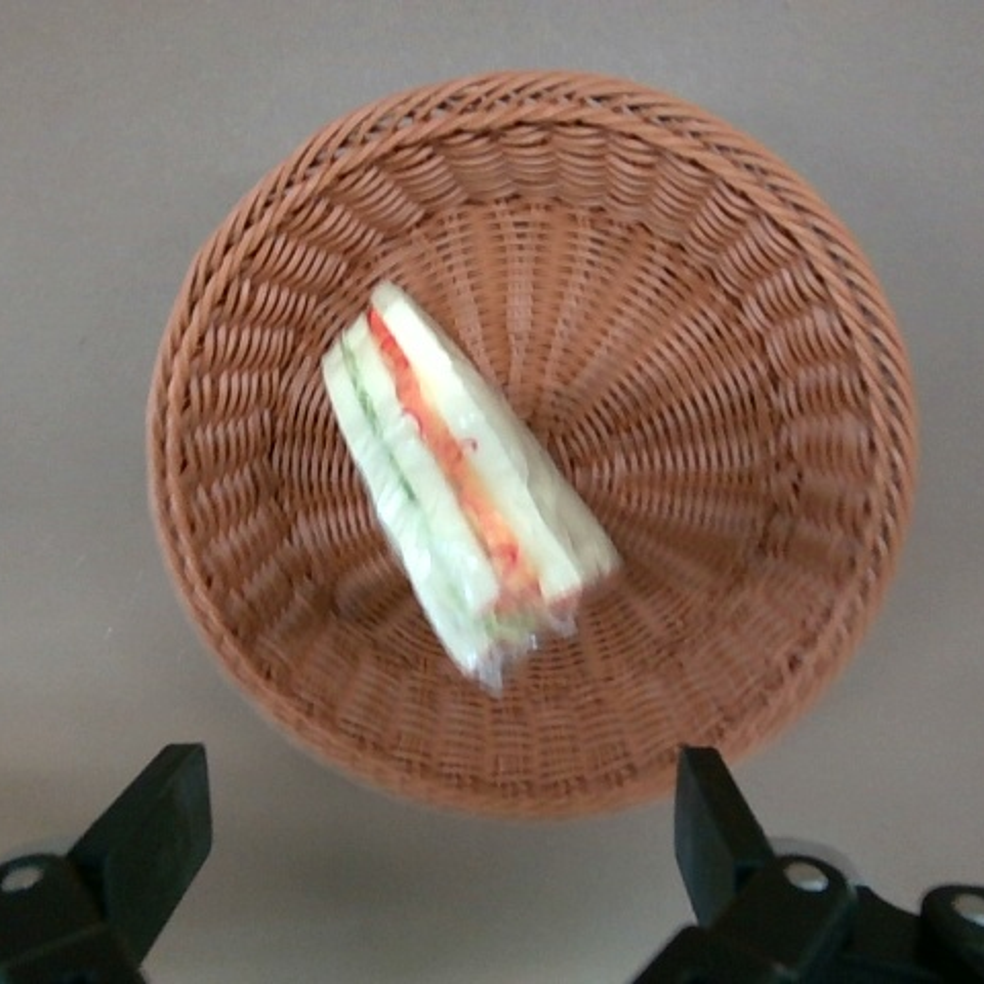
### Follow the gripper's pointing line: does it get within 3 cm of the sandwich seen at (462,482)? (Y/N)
N.

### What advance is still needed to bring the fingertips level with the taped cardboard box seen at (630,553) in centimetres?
This photo doesn't show any taped cardboard box.

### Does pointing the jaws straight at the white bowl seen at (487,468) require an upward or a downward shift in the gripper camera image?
I don't see the white bowl anywhere in the frame.

